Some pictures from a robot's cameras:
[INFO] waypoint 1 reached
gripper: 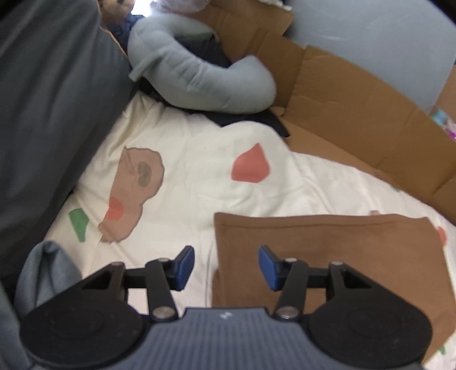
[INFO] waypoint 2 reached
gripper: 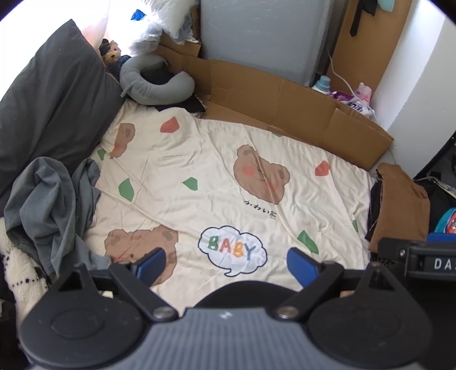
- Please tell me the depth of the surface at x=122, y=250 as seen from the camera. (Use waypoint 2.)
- The camera is 49.9 cm from the surface at x=122, y=250.
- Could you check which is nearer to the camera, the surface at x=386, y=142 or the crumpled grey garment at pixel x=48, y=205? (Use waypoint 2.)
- It's the crumpled grey garment at pixel x=48, y=205.
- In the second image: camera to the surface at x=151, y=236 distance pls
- Close to 52.2 cm.
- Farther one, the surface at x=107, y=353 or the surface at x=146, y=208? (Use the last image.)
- the surface at x=146, y=208
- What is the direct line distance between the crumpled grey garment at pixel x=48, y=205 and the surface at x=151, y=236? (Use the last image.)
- Looks like 30.2 cm.
